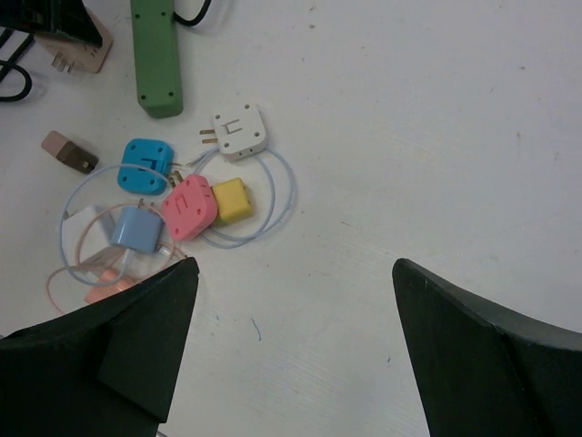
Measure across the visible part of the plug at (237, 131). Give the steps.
Physical span ≈ 7.1 cm
Edges: (205, 143), (263, 123)
Apparent span = √((263 − 205)² + (143 − 123)²) = 61 px
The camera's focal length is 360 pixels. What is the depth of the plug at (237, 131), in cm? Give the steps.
Depth = focal length × physical span / apparent span = 360 × 7.1 / 61 = 41.9 cm
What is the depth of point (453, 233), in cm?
36.4
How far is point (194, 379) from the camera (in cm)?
36.7
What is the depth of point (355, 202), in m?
0.39
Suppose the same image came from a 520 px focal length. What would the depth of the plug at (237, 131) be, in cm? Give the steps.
Depth = focal length × physical span / apparent span = 520 × 7.1 / 61 = 60.5 cm
